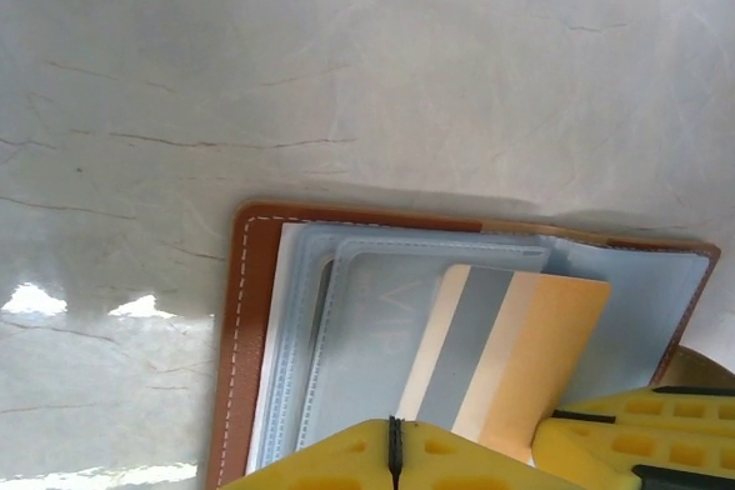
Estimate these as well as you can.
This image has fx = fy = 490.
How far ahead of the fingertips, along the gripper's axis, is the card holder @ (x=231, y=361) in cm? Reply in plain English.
About 2.2 cm.
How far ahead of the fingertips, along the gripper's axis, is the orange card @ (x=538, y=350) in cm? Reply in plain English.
About 4.5 cm.
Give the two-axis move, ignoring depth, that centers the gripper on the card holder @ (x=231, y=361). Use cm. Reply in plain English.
Jog 3.7 cm to the left and 0.4 cm up.
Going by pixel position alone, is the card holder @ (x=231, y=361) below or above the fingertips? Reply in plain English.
In the 2D image, the card holder @ (x=231, y=361) is above the fingertips.
